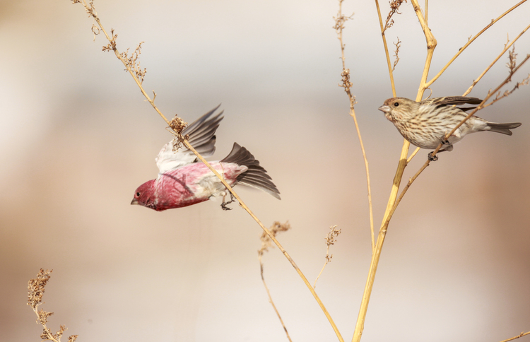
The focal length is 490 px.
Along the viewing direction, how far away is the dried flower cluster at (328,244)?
roughly 439 millimeters
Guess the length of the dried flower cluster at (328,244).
roughly 60 millimeters
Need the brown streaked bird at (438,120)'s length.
roughly 145 millimeters
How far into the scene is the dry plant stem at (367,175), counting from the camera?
roughly 453 millimeters
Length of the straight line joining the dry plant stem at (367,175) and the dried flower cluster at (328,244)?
roughly 74 millimeters
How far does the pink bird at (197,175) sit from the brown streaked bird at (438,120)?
roughly 256 millimeters
